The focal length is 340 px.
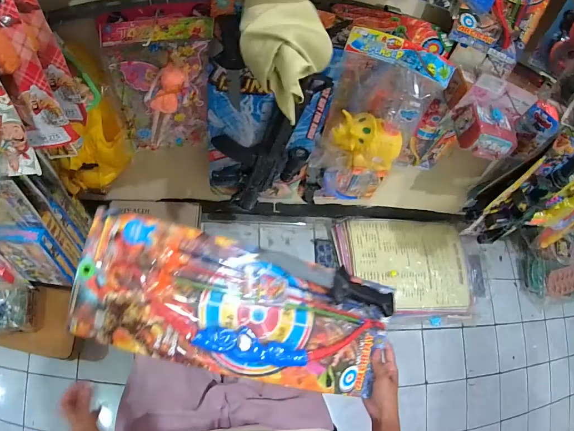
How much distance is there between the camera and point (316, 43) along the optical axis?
437mm

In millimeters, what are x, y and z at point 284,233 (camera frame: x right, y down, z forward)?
(-8, 63, 1237)

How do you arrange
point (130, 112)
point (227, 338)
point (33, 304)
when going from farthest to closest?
point (33, 304)
point (130, 112)
point (227, 338)

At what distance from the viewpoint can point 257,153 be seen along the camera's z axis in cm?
77.8

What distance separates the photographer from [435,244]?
4.161 feet

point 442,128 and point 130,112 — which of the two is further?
point 442,128

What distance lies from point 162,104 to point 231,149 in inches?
8.18

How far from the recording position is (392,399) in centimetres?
46.1

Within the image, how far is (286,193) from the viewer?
1.001m

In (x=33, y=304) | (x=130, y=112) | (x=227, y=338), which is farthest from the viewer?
(x=33, y=304)

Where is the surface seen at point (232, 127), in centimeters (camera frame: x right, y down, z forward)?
(-11.3, -19.6, 73.5)

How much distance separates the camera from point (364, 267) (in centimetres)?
115.7

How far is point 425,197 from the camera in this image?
1133 mm

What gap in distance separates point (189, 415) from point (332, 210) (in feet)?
2.906

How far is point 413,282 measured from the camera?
3.803 feet

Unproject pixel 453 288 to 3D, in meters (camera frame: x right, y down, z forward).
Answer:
(0.654, 0.247, 1.187)

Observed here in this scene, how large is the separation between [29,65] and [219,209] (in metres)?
0.928

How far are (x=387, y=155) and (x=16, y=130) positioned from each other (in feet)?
2.077

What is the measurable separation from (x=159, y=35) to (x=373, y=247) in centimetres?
96.8

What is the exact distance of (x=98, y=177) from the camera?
819mm

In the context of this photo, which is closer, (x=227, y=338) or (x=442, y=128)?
(x=227, y=338)

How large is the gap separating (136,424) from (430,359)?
1033mm
